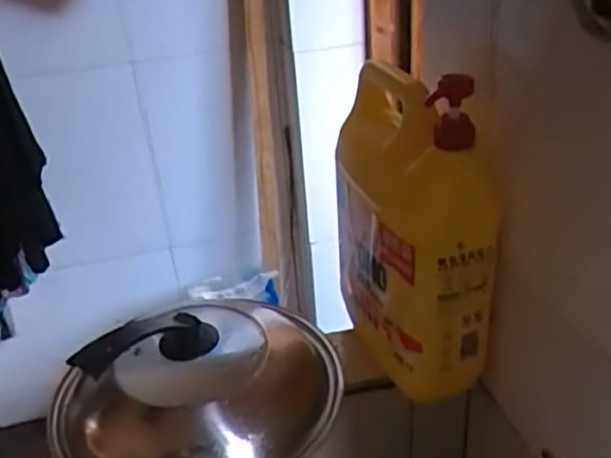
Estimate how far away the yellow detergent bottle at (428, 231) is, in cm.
66.7
